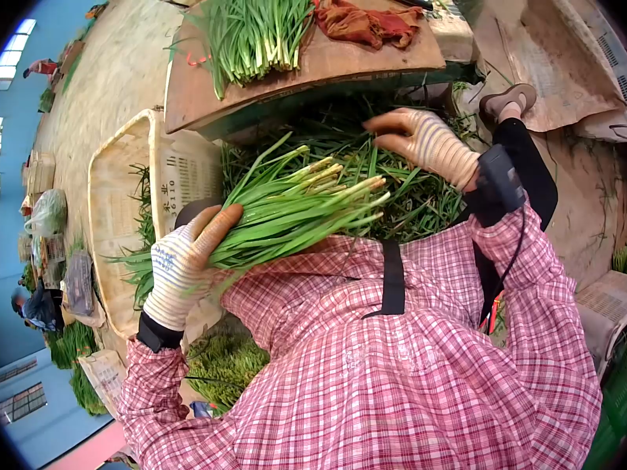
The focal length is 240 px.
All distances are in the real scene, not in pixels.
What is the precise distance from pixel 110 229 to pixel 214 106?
72.2cm

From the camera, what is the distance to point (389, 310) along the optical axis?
29.3 cm

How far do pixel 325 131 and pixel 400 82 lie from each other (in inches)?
7.97

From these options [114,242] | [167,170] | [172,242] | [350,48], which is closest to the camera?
[172,242]

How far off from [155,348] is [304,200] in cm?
26.4

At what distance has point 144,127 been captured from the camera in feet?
1.74

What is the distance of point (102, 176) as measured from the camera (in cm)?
62.8

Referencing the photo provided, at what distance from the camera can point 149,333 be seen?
0.23 metres

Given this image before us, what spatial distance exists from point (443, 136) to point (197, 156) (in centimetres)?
66.5

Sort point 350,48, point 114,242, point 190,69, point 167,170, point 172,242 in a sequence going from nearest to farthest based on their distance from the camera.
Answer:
point 172,242
point 350,48
point 190,69
point 167,170
point 114,242

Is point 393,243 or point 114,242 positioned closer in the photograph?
point 393,243

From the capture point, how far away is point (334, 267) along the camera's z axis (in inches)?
15.42

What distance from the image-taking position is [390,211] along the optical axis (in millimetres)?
527

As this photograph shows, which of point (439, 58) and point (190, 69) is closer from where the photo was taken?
point (439, 58)

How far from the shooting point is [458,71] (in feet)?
1.18

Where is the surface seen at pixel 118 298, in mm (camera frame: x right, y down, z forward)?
(-726, 229, 650)

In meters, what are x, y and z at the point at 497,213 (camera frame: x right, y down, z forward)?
(0.212, -0.027, 0.218)

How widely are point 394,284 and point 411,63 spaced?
335 mm

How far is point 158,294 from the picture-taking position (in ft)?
0.83

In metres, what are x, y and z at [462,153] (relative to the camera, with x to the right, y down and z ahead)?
(0.176, -0.099, 0.234)

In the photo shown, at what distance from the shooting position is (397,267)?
35.8 cm

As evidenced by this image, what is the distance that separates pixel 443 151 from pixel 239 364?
0.77m

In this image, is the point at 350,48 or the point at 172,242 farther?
the point at 350,48
